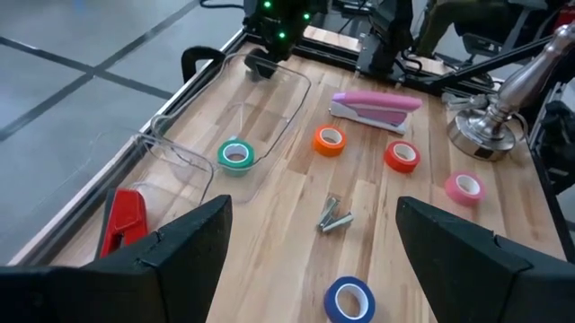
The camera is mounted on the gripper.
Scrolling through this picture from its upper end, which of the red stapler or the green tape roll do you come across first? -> the green tape roll
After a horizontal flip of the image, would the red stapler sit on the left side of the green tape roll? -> no
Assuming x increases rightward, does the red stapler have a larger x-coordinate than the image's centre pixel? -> no
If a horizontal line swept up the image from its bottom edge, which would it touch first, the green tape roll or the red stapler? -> the red stapler
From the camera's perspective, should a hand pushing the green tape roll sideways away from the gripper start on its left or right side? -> right
